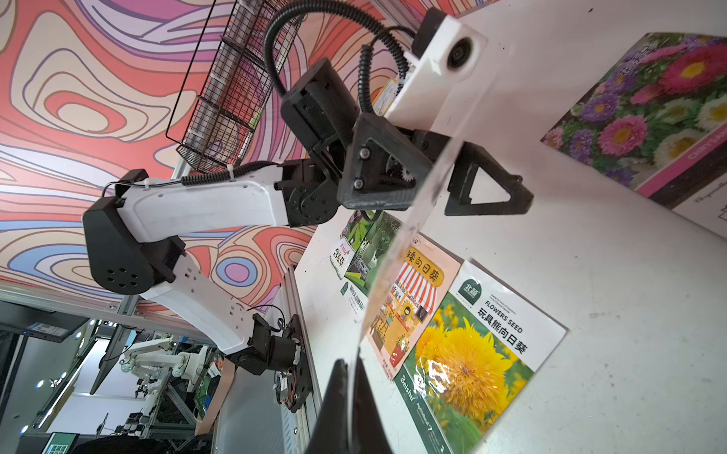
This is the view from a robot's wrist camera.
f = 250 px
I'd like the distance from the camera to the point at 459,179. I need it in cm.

The point at 459,179 has a depth from the camera of 24.9 cm.

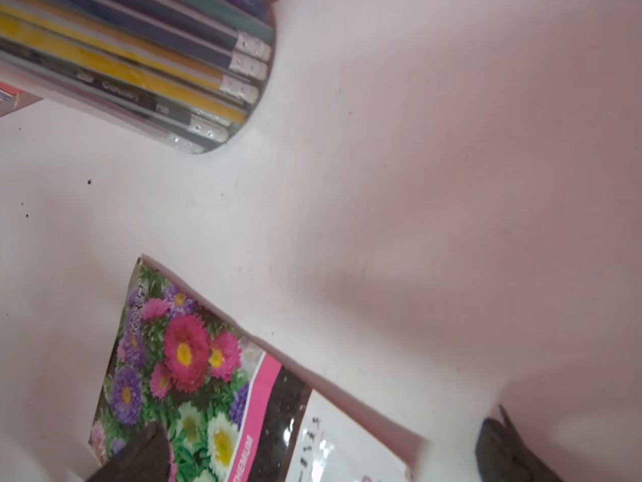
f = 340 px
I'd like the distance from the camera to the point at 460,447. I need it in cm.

The point at 460,447 has a depth from the camera of 10.2 cm.

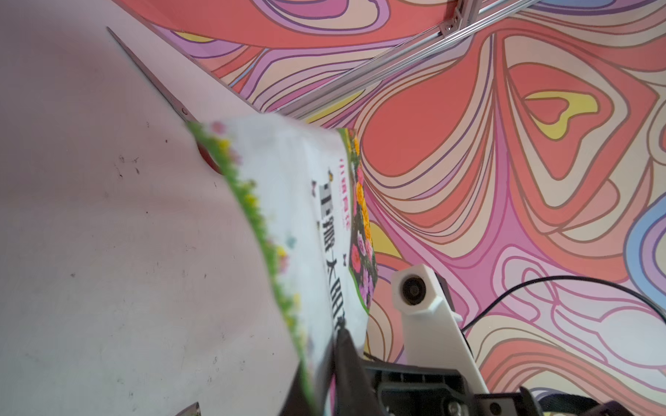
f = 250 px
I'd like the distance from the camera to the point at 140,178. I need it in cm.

The point at 140,178 has a depth from the camera of 22.0 cm.

